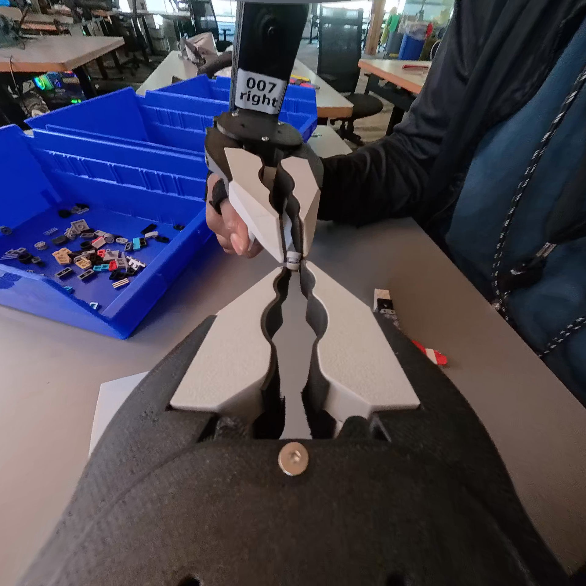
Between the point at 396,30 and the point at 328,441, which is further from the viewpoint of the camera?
the point at 396,30

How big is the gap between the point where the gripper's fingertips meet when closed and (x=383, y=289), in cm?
19.4

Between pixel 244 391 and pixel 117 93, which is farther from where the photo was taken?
pixel 117 93

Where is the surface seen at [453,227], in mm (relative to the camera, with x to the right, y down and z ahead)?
(216, -89, 331)

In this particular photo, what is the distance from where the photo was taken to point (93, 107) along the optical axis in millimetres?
398

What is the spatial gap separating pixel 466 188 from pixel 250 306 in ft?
1.08

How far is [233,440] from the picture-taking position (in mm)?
56

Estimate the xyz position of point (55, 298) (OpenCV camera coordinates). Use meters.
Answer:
(-0.178, 0.004, 0.184)

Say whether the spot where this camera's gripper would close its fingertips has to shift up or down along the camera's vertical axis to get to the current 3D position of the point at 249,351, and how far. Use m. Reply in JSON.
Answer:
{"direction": "down", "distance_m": 0.035}

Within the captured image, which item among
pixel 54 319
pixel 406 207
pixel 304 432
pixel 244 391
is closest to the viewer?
pixel 244 391

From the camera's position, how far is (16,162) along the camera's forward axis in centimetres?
33.4

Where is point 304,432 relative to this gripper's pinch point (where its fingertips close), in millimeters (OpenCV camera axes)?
(9, 130, 49)

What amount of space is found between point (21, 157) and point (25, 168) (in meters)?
0.01

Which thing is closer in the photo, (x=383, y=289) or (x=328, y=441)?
(x=328, y=441)

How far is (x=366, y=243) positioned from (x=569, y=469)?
0.30 meters

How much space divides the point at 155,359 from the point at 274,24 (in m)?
0.28

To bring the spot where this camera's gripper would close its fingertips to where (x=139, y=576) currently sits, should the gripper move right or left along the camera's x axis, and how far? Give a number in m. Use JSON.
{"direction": "left", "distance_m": 0.023}

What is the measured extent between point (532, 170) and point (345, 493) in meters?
0.29

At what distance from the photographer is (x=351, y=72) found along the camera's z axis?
2206 mm

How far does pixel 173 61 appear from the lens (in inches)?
49.96

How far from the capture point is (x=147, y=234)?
34.4 cm

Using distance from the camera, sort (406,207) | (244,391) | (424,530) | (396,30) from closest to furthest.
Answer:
(424,530) < (244,391) < (406,207) < (396,30)

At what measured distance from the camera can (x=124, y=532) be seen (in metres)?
0.04

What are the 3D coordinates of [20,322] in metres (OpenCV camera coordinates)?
(-0.280, 0.030, 0.253)

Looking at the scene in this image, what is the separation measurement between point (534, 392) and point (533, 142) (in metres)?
0.23

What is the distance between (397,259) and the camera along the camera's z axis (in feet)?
1.14

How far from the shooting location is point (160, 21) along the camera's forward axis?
180.36 inches
